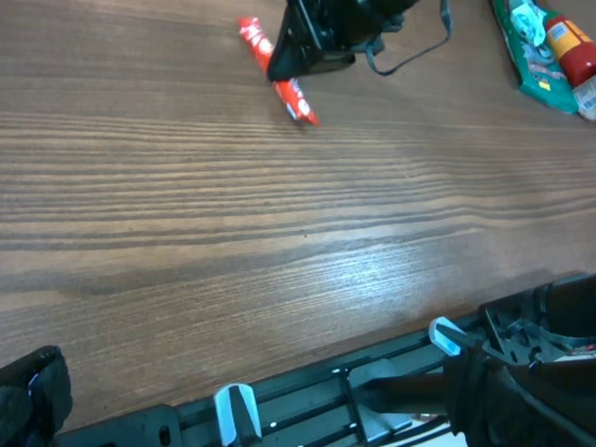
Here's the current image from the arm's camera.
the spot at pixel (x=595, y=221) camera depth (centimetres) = 61.1
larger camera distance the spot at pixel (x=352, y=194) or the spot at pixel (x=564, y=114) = spot at pixel (x=564, y=114)
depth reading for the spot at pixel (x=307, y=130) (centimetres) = 42.1
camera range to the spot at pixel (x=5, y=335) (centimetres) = 23.3
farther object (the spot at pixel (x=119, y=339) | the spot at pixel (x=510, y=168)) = spot at pixel (x=510, y=168)
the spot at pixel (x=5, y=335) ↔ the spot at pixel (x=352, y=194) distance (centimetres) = 31.3
